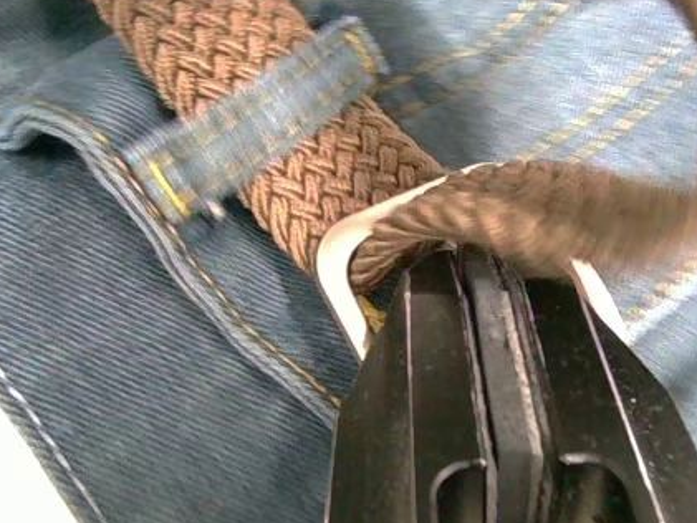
The z-distance from the camera to the buckle at (x=333, y=260) is 3.8 inches.
Weighing the braided belt at (x=197, y=28) against pixel (x=527, y=105) for camera distance, the nearer is the braided belt at (x=197, y=28).
Going straight from the buckle at (x=333, y=260) to the braided belt at (x=197, y=28) covers 1.8 inches.
Measured from the camera, the farther of pixel (x=120, y=292) and pixel (x=350, y=224) is pixel (x=120, y=292).
The distance from the camera to pixel (x=154, y=156) is 4.0 inches.
In this image, the depth of pixel (x=298, y=25) is roughly 4.3 inches.
The real-world distance between pixel (x=527, y=105) and pixel (x=120, y=292) is approximately 3.5 inches.
The depth of pixel (x=287, y=300) is 4.6 inches.
